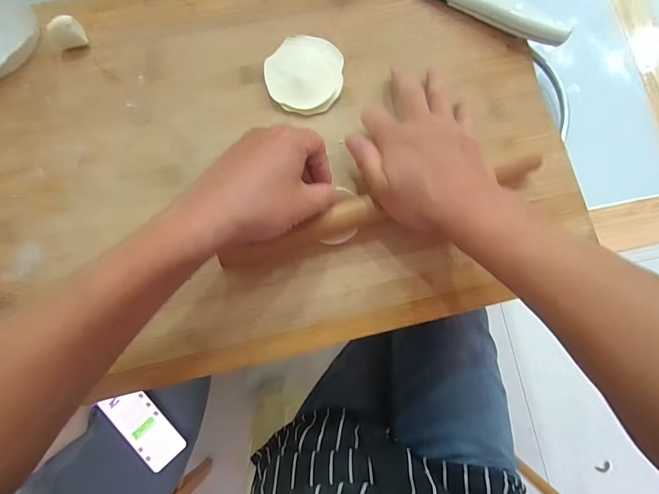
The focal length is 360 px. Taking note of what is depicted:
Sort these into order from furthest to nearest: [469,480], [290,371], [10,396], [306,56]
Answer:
1. [290,371]
2. [469,480]
3. [306,56]
4. [10,396]

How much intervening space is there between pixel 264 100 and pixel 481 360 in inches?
15.04

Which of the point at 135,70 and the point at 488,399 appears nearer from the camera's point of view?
the point at 135,70

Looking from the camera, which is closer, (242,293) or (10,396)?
(10,396)

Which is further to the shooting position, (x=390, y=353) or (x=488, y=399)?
(x=390, y=353)

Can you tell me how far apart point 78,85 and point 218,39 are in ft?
0.470

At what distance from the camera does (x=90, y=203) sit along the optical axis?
0.324m

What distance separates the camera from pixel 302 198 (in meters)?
0.251

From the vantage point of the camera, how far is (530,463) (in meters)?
1.035

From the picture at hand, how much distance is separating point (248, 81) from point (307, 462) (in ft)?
1.430

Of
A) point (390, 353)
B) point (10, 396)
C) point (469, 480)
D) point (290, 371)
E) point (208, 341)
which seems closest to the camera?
point (10, 396)

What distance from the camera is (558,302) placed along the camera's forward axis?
21.8 cm

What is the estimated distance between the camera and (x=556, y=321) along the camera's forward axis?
0.223 metres

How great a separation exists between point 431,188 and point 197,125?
23.4 cm

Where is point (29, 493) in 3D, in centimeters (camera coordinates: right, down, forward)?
(-44.1, 36.3, 52.4)

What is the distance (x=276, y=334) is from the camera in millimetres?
314

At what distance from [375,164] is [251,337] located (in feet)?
0.602

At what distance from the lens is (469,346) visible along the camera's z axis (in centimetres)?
43.1

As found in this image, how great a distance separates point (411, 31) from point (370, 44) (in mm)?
44

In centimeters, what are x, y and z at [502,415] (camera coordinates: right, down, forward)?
(21.1, 20.5, 43.3)

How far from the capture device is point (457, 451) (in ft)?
1.358

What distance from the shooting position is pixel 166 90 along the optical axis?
0.352 m

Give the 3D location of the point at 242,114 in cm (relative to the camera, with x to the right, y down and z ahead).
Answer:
(-8.6, -13.1, 35.2)
